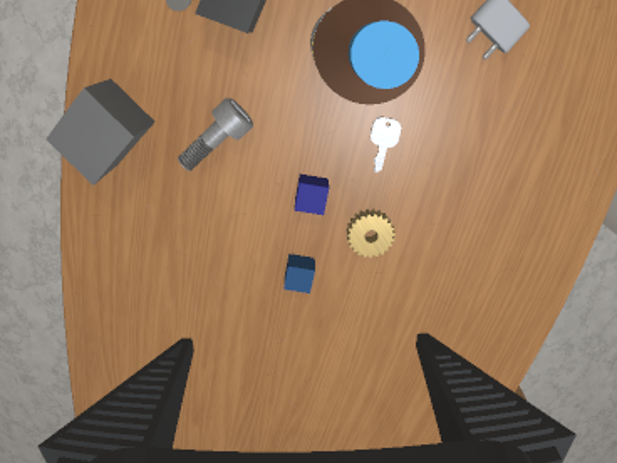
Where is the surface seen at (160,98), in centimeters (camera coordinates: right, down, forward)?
(-11.7, -10.5, 34.7)

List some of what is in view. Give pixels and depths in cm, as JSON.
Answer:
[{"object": "block", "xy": [312, 193], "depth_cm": 35.8}, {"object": "bottle", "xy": [369, 49], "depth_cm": 18.9}, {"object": "key", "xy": [384, 138], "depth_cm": 36.1}, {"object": "gear", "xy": [364, 227], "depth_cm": 38.3}, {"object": "bolt", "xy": [223, 126], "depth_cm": 32.8}]

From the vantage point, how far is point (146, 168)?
37.2 cm

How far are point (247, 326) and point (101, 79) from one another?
259 millimetres

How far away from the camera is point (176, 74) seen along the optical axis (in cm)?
34.0

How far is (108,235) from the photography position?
0.397m

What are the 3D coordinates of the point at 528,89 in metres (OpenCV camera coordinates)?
(0.183, -0.117, 0.346)

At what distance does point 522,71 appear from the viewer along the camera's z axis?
33.9cm

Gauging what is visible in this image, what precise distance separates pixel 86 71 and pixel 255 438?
427 mm

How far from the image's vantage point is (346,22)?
211 millimetres

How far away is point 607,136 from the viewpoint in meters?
0.361

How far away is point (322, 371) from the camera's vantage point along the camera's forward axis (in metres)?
0.464

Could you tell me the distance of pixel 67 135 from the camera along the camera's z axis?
0.306 meters

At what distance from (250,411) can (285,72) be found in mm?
355
